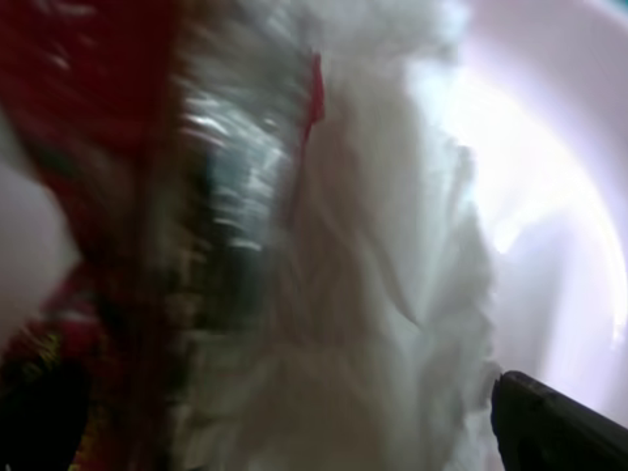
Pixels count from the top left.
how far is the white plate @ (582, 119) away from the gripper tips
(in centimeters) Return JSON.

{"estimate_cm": 8.9}

